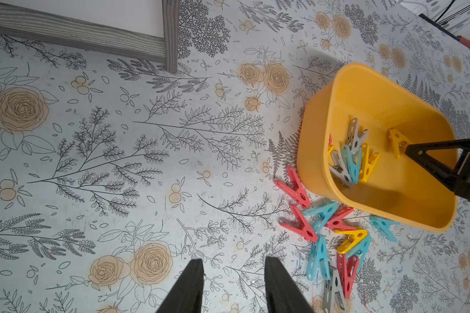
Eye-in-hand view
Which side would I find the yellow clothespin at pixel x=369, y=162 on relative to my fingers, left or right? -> right
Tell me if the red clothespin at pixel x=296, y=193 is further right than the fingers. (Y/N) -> Y
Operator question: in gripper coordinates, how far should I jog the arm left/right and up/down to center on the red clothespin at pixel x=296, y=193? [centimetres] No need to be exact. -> 8 right, 5 down
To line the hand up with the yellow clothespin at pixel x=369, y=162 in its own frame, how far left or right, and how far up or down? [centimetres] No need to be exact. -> 22 right, 4 down
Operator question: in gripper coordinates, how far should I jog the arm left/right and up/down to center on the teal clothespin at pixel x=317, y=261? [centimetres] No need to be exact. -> 11 right, 13 down
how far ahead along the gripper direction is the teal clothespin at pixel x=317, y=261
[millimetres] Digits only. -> 92
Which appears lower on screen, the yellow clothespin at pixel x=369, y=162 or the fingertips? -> the fingertips
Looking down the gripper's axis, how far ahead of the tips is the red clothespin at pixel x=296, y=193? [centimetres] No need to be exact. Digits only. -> 13
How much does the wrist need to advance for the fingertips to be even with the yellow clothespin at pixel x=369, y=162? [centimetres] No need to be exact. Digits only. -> 19
